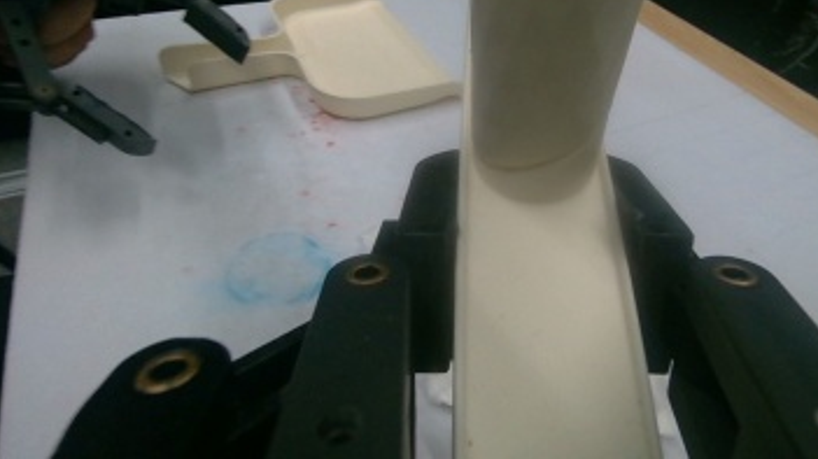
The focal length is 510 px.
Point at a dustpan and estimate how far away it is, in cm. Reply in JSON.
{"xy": [339, 45], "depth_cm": 40.8}
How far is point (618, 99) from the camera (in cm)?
39.6
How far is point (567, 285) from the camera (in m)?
0.08
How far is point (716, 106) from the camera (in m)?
0.41
